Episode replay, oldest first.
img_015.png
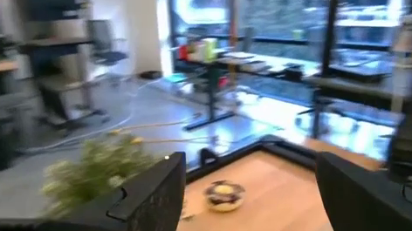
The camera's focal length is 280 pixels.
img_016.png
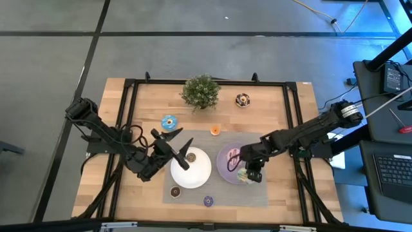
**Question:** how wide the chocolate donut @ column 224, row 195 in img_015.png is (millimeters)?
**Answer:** 83 mm

